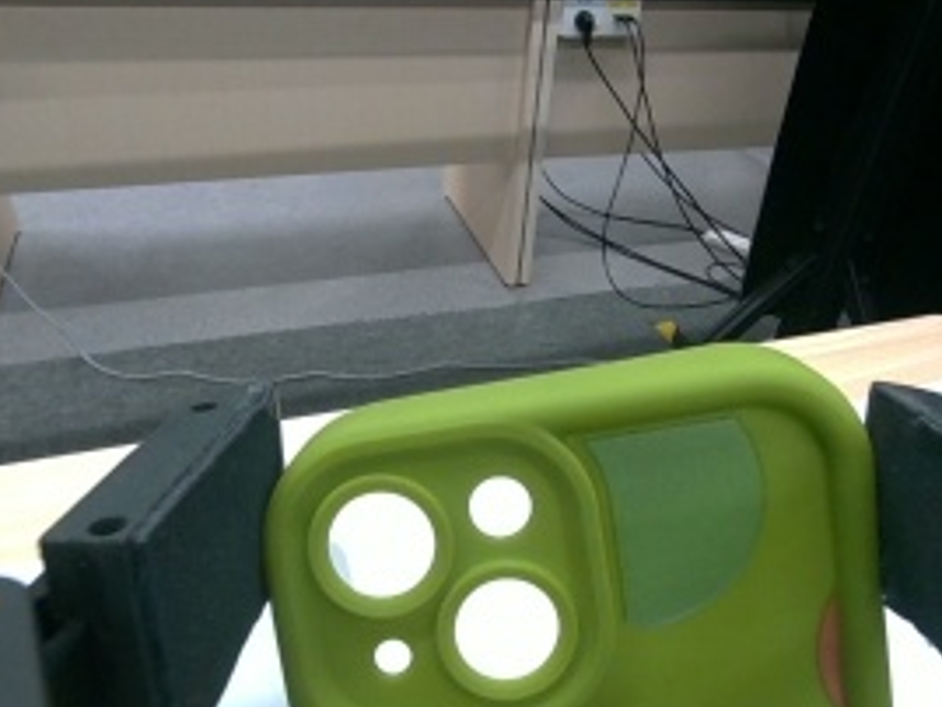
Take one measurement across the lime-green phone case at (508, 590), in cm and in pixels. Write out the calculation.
True span ≈ 7.1 cm
Edge pixels: (274, 610), (875, 561)
Span in pixels = √((875 - 274)² + (610 - 561)²) = 603 px
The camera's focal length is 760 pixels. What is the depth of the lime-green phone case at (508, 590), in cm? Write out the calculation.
Depth = focal length · true span / span in pixels = 760 · 7.1 / 603 = 8.9 cm
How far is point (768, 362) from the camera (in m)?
0.087
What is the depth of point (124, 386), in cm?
148.5
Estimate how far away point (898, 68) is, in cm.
121.9
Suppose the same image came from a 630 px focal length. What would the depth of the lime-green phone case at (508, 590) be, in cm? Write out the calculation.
Depth = focal length · true span / span in pixels = 630 · 7.1 / 603 = 7.4 cm
